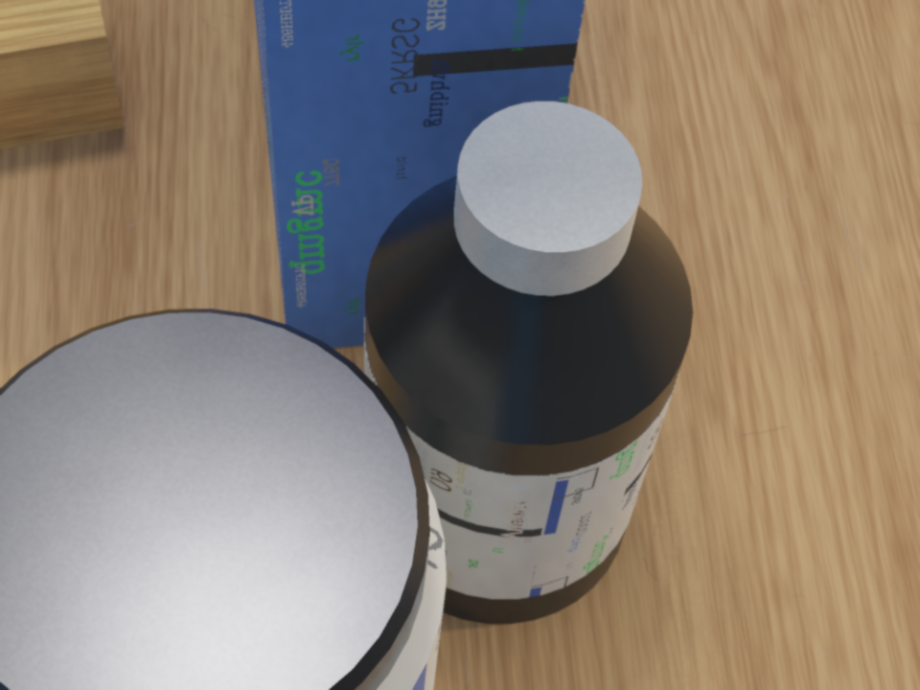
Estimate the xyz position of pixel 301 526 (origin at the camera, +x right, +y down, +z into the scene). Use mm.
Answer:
(-23, 27, 251)

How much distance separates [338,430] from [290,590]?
0.03 metres

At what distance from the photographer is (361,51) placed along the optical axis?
0.31 metres

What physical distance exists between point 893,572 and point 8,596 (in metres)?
0.21

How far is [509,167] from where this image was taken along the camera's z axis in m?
0.28

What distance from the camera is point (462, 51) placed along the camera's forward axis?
31.1 cm

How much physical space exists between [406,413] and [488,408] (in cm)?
1.9

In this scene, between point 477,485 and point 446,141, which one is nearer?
point 477,485

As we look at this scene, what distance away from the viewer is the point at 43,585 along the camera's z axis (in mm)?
244

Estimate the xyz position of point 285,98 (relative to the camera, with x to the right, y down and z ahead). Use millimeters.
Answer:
(-33, -46, 316)

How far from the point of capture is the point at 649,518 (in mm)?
382

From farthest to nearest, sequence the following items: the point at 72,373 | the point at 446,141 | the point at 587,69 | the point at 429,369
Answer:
the point at 587,69
the point at 446,141
the point at 429,369
the point at 72,373

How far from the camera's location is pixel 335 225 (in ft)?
1.16

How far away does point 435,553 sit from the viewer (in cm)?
27.0

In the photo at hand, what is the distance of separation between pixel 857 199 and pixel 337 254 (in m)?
0.14

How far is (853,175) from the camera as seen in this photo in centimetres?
43.3

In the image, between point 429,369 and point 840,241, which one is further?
point 840,241

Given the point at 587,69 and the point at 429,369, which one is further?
the point at 587,69

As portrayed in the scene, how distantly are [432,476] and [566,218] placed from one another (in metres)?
0.07

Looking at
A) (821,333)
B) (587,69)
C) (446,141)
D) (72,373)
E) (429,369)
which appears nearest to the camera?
(72,373)

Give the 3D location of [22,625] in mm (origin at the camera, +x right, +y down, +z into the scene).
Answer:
(-62, 40, 241)

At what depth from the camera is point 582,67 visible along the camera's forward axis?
446 mm

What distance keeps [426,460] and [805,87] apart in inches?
7.46
